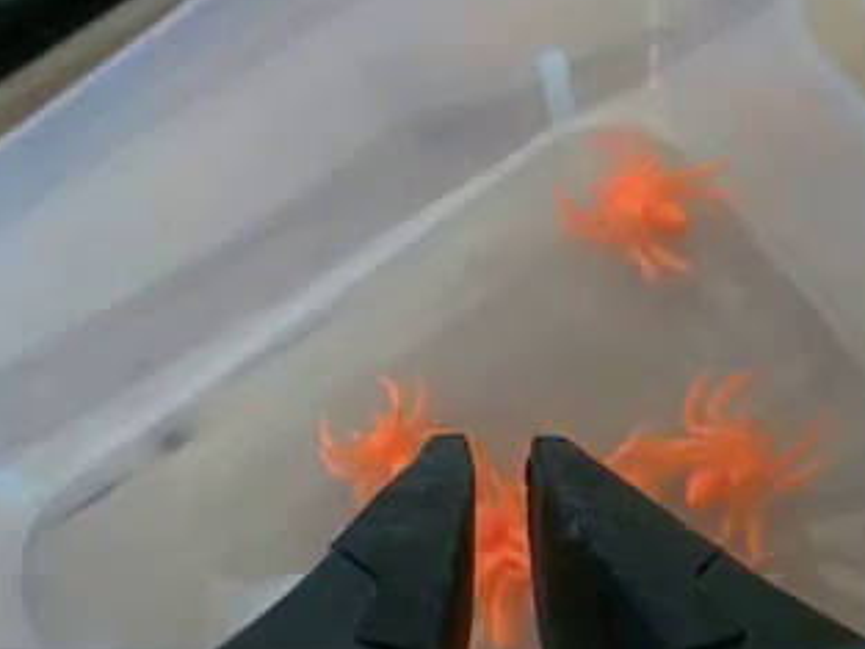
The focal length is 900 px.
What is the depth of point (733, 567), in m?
0.072
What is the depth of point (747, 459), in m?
0.168
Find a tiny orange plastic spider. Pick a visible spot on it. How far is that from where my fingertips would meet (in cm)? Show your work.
Where the fingertips would meet: pixel (509, 485), depth ≈ 11.0 cm
Tiny orange plastic spider: pixel (504, 537), depth ≈ 17.4 cm
Forward = object depth - fingertip depth = 17.4 - 11.0 = 6.4 cm
Right of the fingertips ≈ 0.5 cm
Down from the fingertips ≈ 2.1 cm
Distance = sqrt(forward^2 + right^2 + down^2) = sqrt(6.4^2 + 0.5^2 + 2.1^2) = 6.8 cm
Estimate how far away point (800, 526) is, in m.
0.163
